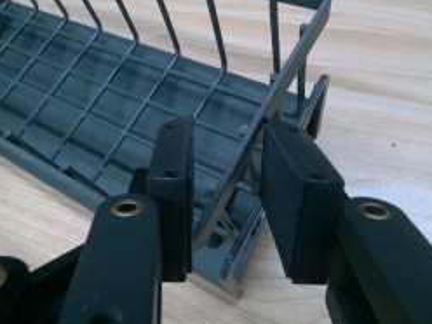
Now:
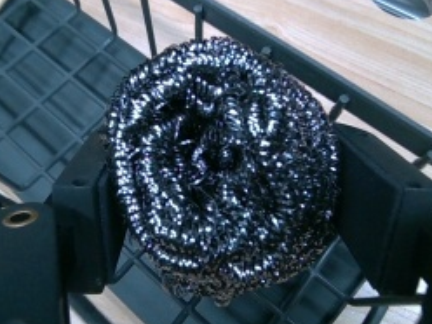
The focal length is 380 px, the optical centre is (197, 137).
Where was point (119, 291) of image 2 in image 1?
hidden
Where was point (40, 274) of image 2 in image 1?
on the gripper
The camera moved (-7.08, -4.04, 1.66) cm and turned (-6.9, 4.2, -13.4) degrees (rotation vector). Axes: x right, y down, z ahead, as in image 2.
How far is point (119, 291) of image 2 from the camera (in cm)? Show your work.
Match in image 1: hidden, so can't triangulate
Depth by eye: about 17.1 cm
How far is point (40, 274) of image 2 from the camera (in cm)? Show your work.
Match in image 1: it moves with the camera, so can't triangulate
Depth by eye: about 5.4 cm
